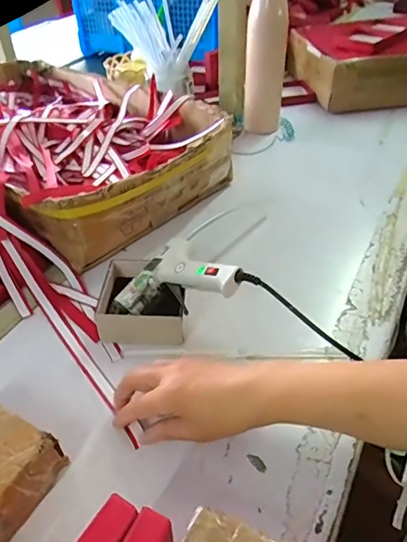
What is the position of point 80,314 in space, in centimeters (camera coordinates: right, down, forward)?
(-15.1, 5.3, 54.6)

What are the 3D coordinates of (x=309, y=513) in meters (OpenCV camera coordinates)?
(0.086, 0.197, 0.371)

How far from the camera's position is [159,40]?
94.4 cm

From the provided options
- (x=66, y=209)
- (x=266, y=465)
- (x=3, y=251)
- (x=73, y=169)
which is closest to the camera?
(x=266, y=465)

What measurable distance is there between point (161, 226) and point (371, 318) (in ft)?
1.039

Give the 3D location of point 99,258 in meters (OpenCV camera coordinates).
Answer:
(-0.141, -0.017, 0.607)

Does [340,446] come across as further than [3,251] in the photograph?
No

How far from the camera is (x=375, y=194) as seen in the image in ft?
2.322

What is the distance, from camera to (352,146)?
0.836 meters

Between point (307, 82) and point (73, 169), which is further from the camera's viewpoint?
point (307, 82)

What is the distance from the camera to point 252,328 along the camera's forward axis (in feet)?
1.706

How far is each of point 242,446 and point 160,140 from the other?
56.8 cm

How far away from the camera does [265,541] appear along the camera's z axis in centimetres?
30.9

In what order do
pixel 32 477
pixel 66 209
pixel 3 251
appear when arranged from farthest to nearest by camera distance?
pixel 3 251
pixel 66 209
pixel 32 477

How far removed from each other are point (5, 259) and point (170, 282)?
0.802 ft

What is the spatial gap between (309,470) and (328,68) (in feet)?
2.615

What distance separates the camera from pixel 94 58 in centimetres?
136.2

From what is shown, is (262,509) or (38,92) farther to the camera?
(38,92)

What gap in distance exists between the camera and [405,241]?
0.632 meters

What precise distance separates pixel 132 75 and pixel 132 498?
0.859 metres

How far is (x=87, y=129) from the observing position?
2.544ft

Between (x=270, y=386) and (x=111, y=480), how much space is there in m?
0.163

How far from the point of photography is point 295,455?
1.341ft
